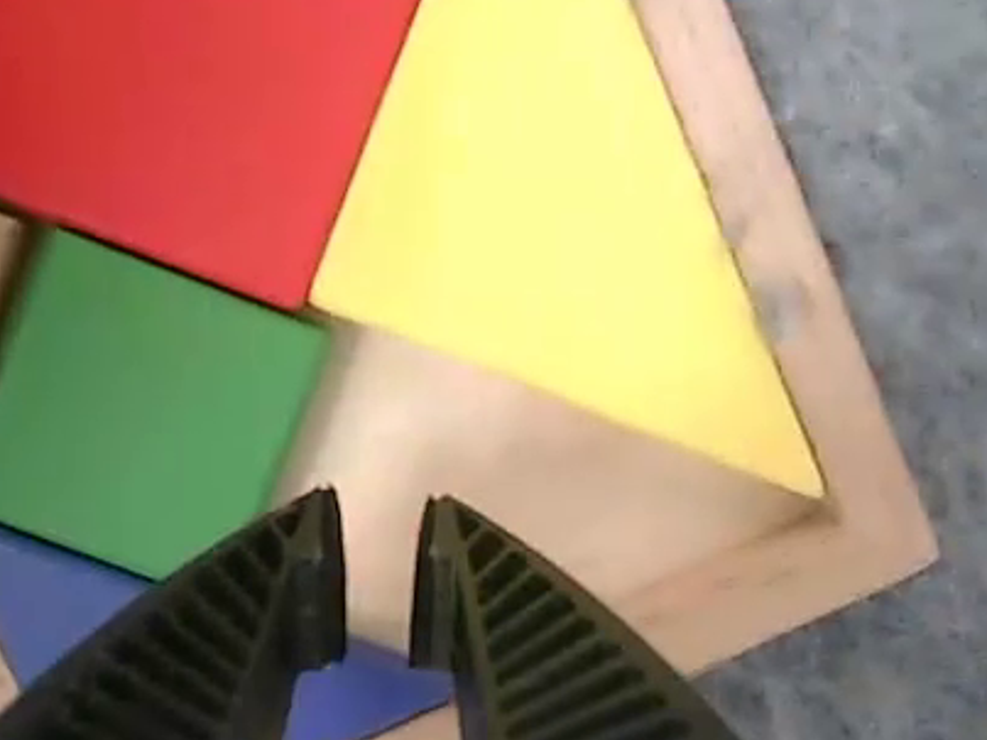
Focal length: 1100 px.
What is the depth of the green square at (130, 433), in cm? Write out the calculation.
Actual size ≈ 3.5 cm
Endpoints: (86, 552), (189, 279)
Size in the image = √((189 − 86)² + (552 − 279)²) = 292 px
Distance = focal length × actual size / size in the image = 1100 × 3.5 / 292 = 13.2 cm
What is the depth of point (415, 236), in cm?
13.2
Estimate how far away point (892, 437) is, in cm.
14.0
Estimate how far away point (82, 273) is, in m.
0.130
